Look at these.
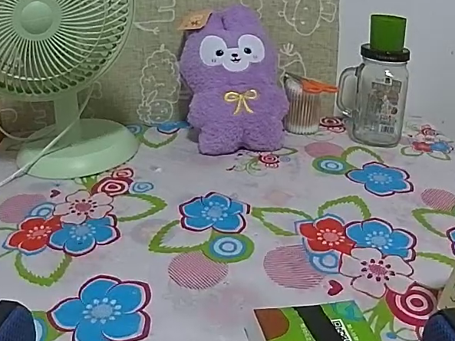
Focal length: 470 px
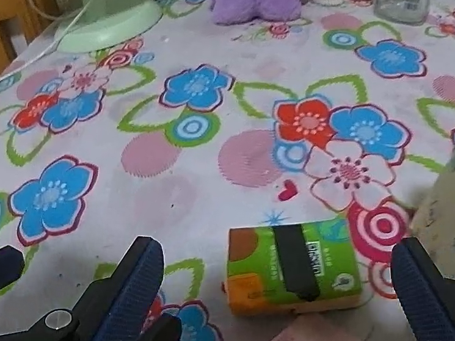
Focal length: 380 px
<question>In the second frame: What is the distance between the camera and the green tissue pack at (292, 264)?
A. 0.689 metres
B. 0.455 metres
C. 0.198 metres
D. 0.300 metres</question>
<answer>C</answer>
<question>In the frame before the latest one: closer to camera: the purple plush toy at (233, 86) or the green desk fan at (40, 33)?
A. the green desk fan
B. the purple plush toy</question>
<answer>A</answer>
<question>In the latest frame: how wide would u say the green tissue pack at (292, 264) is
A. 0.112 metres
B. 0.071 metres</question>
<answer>B</answer>
